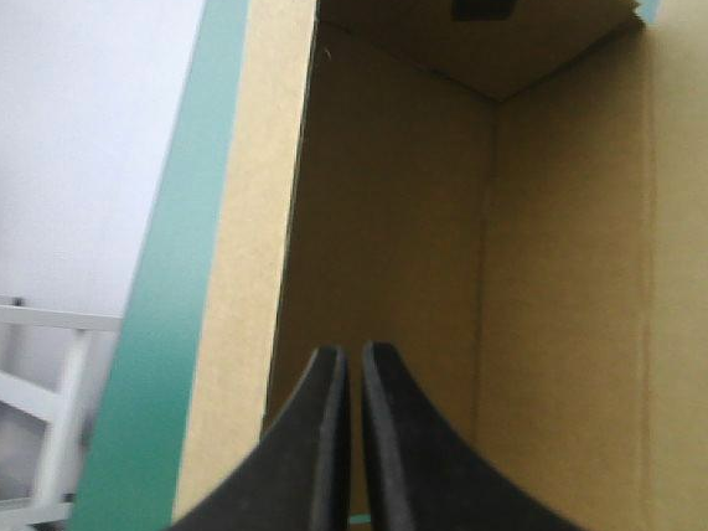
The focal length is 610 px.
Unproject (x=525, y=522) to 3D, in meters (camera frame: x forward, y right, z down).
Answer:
(0.064, 0.017, 0.026)

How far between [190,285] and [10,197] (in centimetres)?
285.5

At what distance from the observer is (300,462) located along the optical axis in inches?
3.12

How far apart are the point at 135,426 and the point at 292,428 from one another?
56.7 cm

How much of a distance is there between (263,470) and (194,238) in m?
0.553

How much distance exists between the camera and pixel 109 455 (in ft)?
2.026

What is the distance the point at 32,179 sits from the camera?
2887 mm

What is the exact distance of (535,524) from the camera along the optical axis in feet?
0.212

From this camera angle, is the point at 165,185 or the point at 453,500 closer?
the point at 453,500

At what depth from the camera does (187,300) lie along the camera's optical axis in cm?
59.2

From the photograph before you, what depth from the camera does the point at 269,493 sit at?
7.2 cm

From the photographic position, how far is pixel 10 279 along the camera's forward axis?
276.0 centimetres

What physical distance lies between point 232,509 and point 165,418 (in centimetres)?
54.0

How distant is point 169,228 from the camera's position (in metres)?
0.641

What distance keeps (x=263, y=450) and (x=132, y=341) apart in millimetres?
601

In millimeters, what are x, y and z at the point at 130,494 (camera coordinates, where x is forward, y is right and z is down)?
(578, -205, 209)

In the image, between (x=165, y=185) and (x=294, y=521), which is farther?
(x=165, y=185)

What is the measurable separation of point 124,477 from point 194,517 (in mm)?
585

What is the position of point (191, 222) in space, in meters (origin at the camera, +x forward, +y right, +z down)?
(0.617, -0.164, -0.043)

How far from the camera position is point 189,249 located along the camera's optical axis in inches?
23.97
